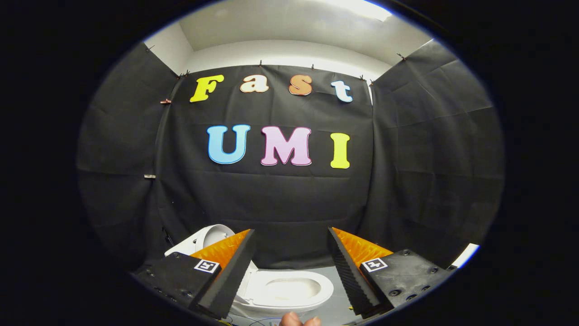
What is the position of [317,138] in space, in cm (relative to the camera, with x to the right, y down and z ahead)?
(17.3, -25.6, 104.7)

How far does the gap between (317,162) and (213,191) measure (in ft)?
2.489

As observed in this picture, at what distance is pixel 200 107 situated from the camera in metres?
0.932

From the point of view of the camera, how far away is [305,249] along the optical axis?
1.006 meters

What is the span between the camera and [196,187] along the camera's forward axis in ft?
2.860

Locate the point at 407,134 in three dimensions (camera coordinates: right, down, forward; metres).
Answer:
(0.801, -0.281, 0.789)

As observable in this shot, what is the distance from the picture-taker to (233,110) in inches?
38.31

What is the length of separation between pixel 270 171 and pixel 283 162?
109 millimetres

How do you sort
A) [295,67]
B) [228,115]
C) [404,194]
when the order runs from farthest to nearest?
[295,67] > [228,115] > [404,194]

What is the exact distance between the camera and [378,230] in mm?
927

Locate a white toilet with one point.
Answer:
[289,289]

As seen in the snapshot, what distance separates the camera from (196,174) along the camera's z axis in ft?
2.876

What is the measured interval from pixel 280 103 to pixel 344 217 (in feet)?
3.725

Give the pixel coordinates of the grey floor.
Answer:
(334, 308)

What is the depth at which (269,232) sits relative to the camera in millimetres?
955

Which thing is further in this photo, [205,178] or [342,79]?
[342,79]

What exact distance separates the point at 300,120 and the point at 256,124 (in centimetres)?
32.4

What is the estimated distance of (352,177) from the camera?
1075mm

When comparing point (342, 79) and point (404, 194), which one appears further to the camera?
point (342, 79)
